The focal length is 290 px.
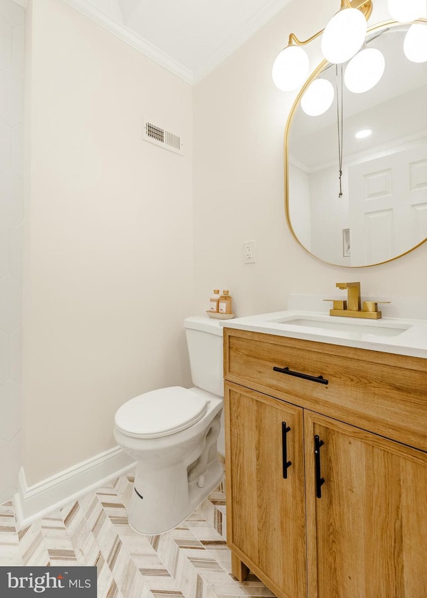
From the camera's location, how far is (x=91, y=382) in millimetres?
1512

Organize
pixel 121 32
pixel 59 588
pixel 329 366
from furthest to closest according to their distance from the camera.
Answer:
pixel 121 32, pixel 59 588, pixel 329 366

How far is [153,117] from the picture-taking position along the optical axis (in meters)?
1.77

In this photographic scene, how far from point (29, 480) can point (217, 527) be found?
878 millimetres

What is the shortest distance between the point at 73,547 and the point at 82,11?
2460 millimetres

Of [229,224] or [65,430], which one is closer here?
[65,430]

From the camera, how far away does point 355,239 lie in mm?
1207

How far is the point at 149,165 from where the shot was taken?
175 cm

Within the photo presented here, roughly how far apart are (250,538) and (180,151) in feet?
6.67

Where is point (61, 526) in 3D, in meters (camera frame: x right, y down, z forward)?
(-0.66, 0.99, 1.26)

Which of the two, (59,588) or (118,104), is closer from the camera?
(59,588)

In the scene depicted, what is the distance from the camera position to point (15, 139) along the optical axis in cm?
141

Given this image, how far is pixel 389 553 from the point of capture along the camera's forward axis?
653 mm

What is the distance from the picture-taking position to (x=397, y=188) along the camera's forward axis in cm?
110

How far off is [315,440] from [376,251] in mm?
782

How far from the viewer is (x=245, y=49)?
63.9 inches

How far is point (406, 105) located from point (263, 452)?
1341 mm

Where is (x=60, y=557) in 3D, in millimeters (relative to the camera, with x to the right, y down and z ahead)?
(-583, 984, 1101)

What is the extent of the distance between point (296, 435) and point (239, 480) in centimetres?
32

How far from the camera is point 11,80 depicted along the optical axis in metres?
1.40

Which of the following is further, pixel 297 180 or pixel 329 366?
pixel 297 180

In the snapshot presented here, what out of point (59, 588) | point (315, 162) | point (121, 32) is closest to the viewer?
point (59, 588)

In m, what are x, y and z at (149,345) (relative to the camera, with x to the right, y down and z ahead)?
(-0.39, 0.28, 1.75)
